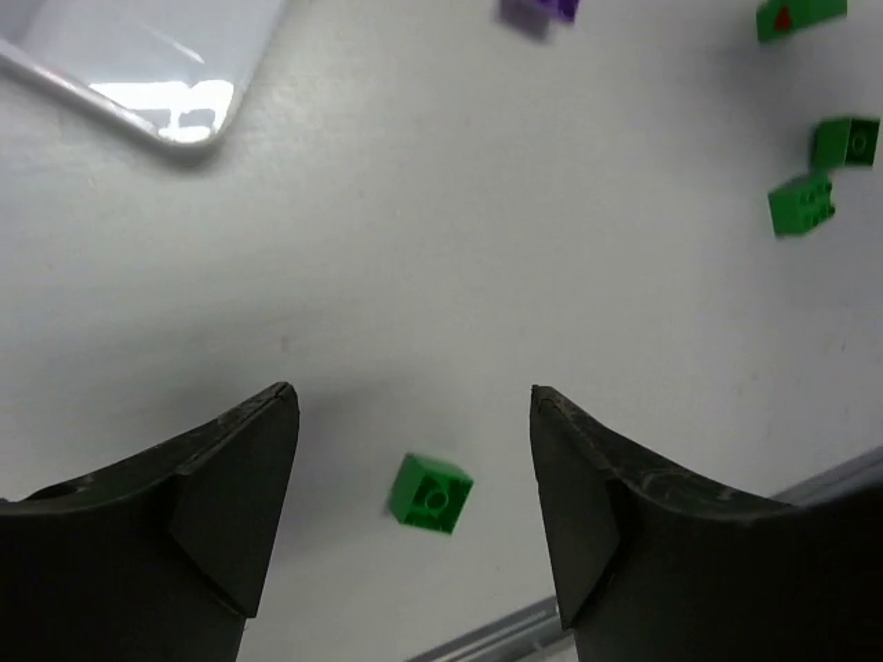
**Question:** To shift a zoomed-in viewing window from the green brick @ (845, 141) over to the green lego @ (431, 490), would the window move right or left?
**Answer:** left

**Question:** After a left-right flip of the image, is the green lego @ (431, 490) to the left or right of the green brick @ (845, 141)?
**Answer:** right

**Question:** Scanning the photo from top to bottom, do you reach the green lego @ (431, 490) before the green brick @ (845, 141)?
**Answer:** no

